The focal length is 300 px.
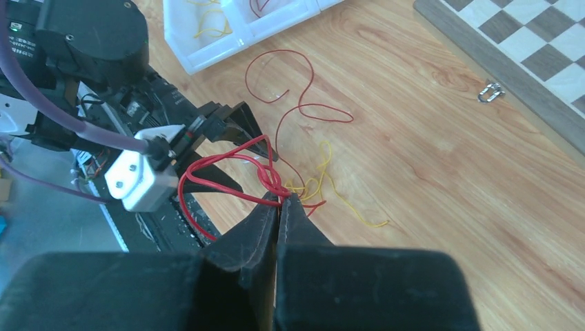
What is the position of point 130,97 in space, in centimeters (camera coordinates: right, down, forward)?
(-14.9, -6.2, 27.4)

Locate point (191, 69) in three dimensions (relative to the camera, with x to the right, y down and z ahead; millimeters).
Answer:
(-165, -159, 496)

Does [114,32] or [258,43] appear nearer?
[114,32]

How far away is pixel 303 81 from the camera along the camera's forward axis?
0.442 metres

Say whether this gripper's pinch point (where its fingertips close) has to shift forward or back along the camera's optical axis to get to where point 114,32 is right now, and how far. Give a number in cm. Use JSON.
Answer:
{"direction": "forward", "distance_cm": 6.6}

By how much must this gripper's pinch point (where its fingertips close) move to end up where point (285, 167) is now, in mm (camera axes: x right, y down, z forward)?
(1, -13, 275)

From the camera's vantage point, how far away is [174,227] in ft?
1.583

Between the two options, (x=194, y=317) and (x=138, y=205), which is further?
(x=138, y=205)

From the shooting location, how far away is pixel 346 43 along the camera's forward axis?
42.5 cm

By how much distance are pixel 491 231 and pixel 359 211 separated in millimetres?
141

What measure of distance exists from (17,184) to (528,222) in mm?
986

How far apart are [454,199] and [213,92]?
39.9 centimetres

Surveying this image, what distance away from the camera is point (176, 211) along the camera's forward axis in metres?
0.489

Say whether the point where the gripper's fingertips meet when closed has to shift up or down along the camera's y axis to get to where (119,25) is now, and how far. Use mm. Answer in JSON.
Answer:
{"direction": "up", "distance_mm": 120}

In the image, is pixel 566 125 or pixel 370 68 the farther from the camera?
pixel 370 68

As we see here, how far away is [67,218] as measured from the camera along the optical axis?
1.965 feet

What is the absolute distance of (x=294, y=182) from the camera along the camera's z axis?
414 mm

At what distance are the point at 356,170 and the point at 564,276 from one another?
0.742 ft

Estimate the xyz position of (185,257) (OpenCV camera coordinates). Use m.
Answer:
(-0.012, 0.011, 0.034)

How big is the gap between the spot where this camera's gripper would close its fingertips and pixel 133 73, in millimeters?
177

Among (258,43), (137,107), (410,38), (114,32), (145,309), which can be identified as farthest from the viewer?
(258,43)

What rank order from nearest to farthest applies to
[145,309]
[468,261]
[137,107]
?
[145,309]
[137,107]
[468,261]

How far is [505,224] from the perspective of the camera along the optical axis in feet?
1.004

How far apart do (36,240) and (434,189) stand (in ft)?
2.558

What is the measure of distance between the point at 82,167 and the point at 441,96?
0.675 meters

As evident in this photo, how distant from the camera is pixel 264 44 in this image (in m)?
0.487

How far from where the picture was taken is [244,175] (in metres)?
0.451
